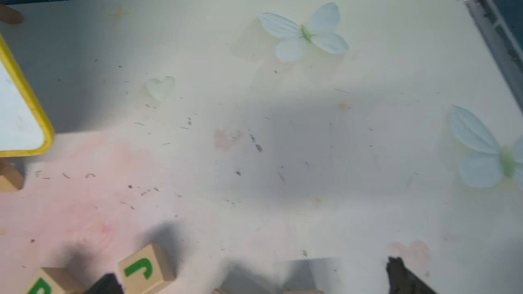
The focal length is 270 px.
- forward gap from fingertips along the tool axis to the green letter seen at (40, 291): 6.8 cm.
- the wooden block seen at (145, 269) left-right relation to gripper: Left.
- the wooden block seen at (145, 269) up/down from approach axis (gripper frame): 10.1 cm down.
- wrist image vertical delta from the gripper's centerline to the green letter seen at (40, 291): 11.2 cm down.
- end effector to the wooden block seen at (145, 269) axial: 7.8 cm.
